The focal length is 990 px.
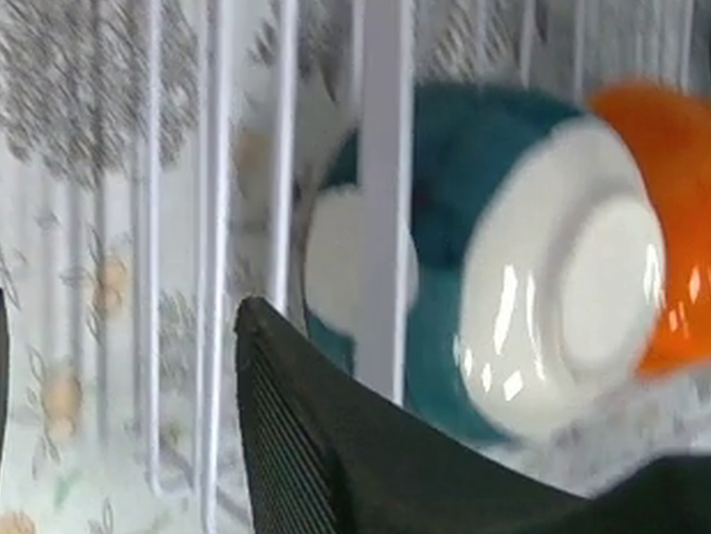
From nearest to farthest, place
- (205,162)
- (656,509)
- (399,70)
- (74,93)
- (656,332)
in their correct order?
1. (656,509)
2. (399,70)
3. (74,93)
4. (205,162)
5. (656,332)

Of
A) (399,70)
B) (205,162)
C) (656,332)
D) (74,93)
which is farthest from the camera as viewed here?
(656,332)

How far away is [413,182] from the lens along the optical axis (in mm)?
274

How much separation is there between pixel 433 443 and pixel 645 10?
1.349ft

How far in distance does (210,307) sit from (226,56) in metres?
0.08

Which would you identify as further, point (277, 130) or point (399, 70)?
point (277, 130)

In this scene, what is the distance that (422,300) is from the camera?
27.1 cm

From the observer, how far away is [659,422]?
536mm

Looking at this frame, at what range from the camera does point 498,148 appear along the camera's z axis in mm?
277

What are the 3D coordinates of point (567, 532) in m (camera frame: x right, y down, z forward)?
(0.009, 0.011, 0.046)

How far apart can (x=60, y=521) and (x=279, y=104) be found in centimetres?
14.2

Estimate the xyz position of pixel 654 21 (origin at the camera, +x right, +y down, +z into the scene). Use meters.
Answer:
(0.129, -0.110, 0.471)

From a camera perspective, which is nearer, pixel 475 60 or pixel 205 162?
pixel 205 162

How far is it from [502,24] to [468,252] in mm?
156

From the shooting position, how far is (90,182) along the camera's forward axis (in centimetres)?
26.6

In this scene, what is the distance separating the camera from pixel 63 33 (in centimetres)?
25.1

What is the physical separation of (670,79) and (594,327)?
236 millimetres

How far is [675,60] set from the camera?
0.49 m

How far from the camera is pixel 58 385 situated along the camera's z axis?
270 mm

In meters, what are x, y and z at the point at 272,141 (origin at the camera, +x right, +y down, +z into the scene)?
(-0.027, -0.040, 0.314)

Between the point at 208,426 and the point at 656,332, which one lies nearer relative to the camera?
the point at 208,426

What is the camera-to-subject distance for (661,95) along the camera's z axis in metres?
0.39

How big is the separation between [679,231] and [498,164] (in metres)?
0.11
